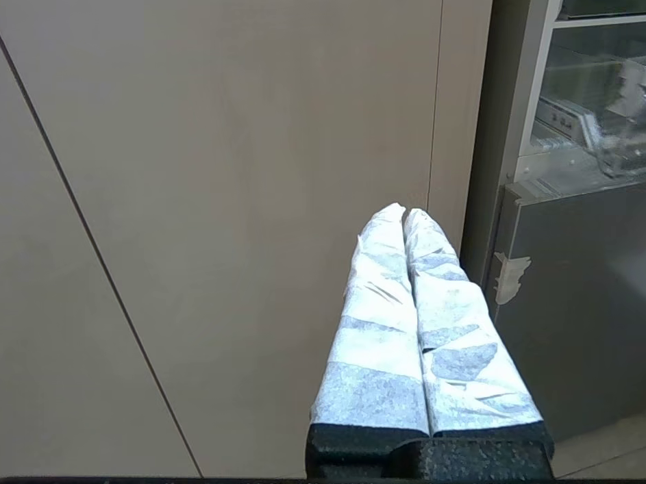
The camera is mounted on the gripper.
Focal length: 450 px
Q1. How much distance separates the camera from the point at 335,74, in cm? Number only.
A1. 55.2

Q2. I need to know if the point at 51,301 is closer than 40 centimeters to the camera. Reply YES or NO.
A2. NO

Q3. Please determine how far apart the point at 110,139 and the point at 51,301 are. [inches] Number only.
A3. 10.8

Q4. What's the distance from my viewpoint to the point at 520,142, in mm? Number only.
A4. 643

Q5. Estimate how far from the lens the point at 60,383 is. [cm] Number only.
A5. 77.1

